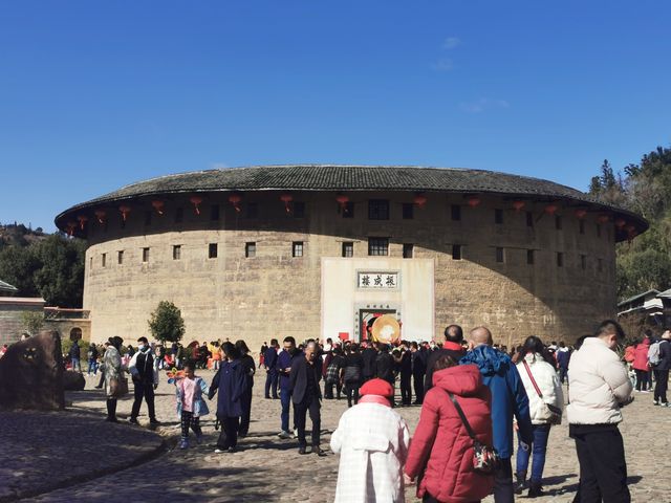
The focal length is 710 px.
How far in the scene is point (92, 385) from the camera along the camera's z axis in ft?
71.1

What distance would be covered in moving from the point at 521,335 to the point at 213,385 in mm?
24052

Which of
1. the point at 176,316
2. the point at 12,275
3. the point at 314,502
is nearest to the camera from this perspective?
the point at 314,502

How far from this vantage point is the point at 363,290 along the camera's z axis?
30.7m

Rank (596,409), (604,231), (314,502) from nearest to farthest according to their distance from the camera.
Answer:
(596,409)
(314,502)
(604,231)

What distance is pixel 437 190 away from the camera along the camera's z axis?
30109mm

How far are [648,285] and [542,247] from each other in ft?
103

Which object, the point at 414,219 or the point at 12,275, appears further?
the point at 12,275

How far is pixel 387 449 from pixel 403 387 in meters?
11.5

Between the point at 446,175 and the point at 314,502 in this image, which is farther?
the point at 446,175

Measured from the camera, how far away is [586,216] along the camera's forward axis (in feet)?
116

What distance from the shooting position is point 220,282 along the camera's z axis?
31656 mm

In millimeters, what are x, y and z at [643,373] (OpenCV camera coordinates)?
(8266, 3281, 19016)

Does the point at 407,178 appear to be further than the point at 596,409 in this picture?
Yes

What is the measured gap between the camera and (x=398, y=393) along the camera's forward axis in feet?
61.5

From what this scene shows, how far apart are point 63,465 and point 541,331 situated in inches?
1056

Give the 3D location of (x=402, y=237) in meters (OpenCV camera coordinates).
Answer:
(2.95, -0.63, 31.33)

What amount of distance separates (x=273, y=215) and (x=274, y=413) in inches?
710

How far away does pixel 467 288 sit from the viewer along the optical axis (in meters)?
31.3

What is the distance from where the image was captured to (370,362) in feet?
47.5

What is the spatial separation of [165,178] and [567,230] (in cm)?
2020

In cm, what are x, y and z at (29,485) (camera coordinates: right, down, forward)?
(-313, 240, 726)

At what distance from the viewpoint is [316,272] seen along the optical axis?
1215 inches
